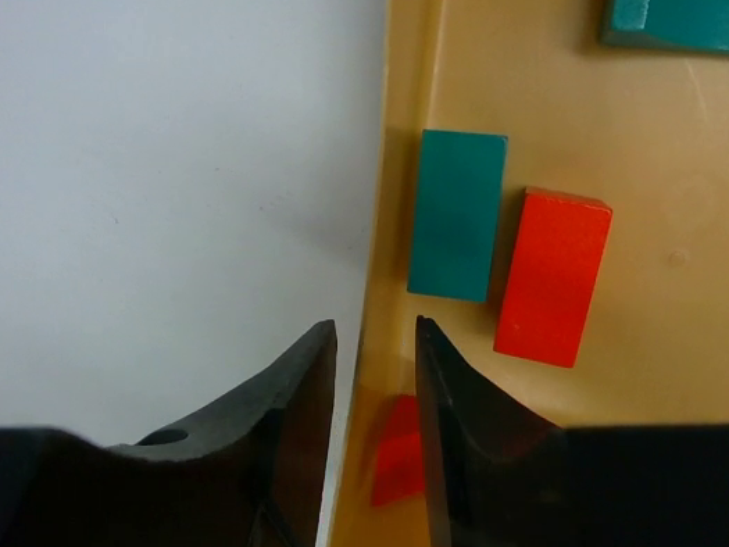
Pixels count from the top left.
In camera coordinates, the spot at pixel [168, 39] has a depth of 19.9 centimetres.
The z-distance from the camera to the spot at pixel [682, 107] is 16.1 centimetres.
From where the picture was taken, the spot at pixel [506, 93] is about 17.2 centimetres away.
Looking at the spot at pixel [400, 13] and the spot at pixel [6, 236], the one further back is the spot at pixel [6, 236].
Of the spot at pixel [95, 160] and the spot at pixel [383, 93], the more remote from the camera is the spot at pixel [95, 160].
